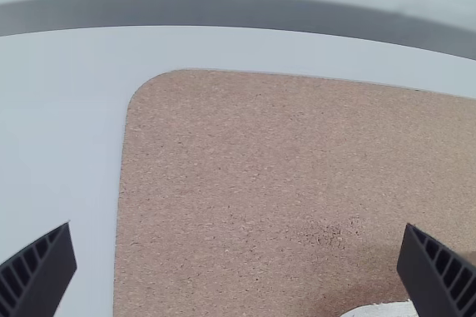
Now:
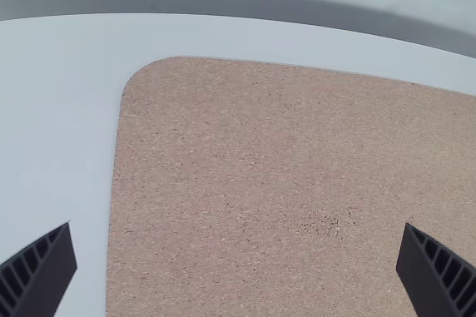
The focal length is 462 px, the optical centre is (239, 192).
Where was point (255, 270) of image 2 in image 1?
[257, 280]
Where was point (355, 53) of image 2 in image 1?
[359, 61]
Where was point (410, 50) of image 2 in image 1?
[415, 56]
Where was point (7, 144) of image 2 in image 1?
[16, 158]
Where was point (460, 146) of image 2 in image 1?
[465, 153]
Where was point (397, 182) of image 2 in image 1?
[400, 191]
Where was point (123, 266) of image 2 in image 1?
[130, 277]
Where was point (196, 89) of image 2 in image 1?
[201, 102]
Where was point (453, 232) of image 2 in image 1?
[457, 239]
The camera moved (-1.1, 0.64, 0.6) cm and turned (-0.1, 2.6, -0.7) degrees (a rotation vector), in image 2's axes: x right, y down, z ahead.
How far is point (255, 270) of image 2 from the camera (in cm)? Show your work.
Same point in image 1: (257, 280)
Lens distortion: small
Without the rotation = (257, 280) rotated by (0.1, -2.6, 0.7) degrees = (235, 279)
Parallax in x = 235 - 255 = -20 px
Pixels from centre = 235 - 239 = -4 px
Depth = (focal length × move right - pixels from centre × move ahead) / parallax = (462 × (-1.1) - (-4) × 0.6) / (-20) = (-508.2 - (-2.4)) / (-20) = -505.8 / (-20) = 25.3 cm
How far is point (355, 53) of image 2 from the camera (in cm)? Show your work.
Same point in image 1: (359, 61)
Lens distortion: too large to triangulate
Depth by eye ≈ 33.6 cm
